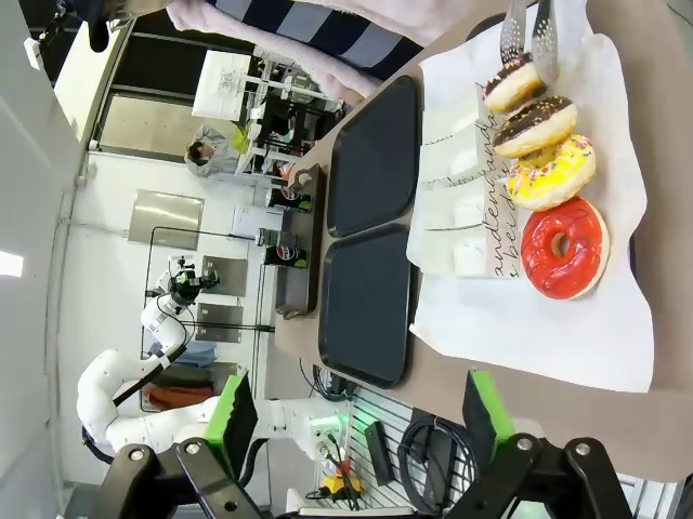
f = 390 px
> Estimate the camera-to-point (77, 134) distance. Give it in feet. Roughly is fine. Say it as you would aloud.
eight feet
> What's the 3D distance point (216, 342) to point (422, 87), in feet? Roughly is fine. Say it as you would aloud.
nine feet
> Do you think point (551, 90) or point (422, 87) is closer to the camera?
point (551, 90)
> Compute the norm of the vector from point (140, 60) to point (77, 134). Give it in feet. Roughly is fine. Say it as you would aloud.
three feet
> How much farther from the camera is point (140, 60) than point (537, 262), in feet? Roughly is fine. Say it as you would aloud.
nine feet
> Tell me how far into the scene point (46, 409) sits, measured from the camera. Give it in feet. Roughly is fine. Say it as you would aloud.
eight feet
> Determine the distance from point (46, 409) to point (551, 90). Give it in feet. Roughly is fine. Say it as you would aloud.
twelve feet
